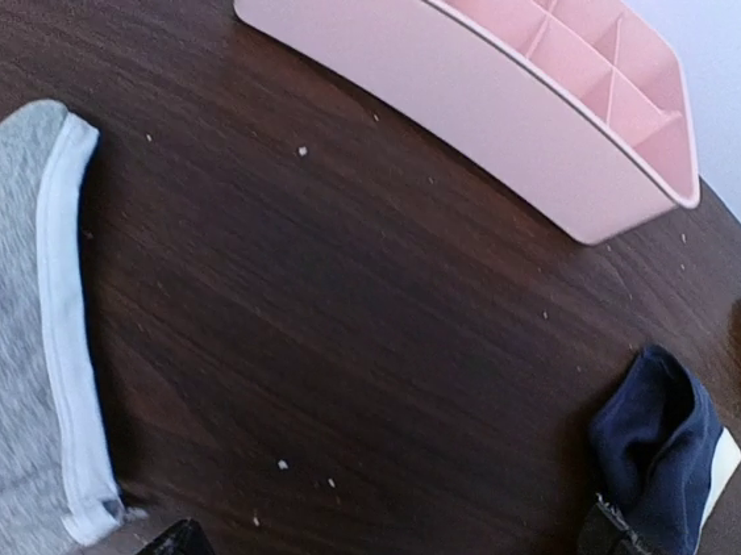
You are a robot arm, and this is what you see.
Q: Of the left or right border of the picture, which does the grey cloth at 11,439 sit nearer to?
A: Left.
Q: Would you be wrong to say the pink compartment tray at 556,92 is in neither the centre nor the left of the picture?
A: No.
